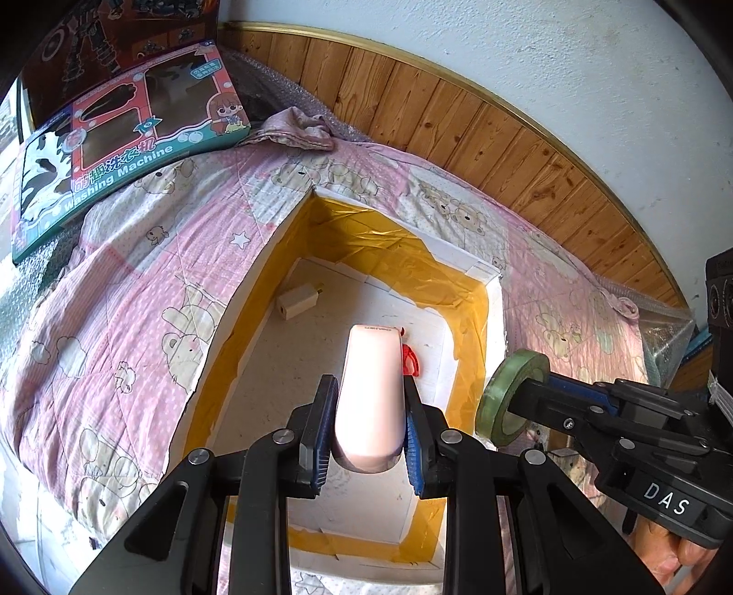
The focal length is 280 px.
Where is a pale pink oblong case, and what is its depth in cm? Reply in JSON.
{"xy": [371, 389], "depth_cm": 10.1}
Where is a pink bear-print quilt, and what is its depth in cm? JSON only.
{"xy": [138, 284], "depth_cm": 26.5}
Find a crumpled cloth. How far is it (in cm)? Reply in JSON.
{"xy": [298, 131], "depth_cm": 42.0}
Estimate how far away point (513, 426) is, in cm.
17.3
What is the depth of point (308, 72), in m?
0.420
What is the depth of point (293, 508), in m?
0.217
